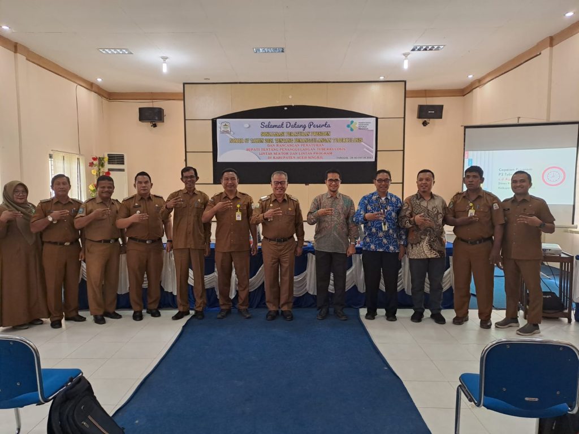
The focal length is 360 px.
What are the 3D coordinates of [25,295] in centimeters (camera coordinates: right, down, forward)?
(-275, 82, 378)

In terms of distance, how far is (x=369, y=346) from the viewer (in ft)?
11.1

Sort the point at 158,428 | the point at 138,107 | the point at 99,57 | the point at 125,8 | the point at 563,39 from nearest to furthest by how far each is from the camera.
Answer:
the point at 158,428, the point at 125,8, the point at 563,39, the point at 99,57, the point at 138,107

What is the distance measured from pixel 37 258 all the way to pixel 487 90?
9.23m

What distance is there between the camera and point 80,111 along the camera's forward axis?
8.44m

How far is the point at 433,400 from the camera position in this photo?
2.49 m

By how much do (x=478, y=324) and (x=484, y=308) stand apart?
221 millimetres

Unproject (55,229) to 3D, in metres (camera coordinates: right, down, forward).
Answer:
(-2.47, 0.13, 3.83)

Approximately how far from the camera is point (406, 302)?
4.50 metres

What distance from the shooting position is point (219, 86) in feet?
25.4

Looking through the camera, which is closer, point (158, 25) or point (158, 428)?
point (158, 428)

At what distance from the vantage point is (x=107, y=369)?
2.95m

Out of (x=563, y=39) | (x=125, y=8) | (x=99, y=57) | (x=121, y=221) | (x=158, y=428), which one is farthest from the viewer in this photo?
(x=99, y=57)

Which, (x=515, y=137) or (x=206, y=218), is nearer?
(x=206, y=218)

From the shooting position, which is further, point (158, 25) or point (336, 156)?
point (336, 156)

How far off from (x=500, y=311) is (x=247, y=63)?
6.27 m

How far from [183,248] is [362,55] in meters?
5.20

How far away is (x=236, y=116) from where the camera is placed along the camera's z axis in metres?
7.70

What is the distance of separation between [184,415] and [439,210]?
3089 millimetres

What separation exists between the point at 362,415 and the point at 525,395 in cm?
103

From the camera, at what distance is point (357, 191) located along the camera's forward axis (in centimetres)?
778

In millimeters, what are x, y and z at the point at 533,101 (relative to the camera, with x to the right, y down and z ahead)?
(4550, -2156, 6766)

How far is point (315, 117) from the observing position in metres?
7.62
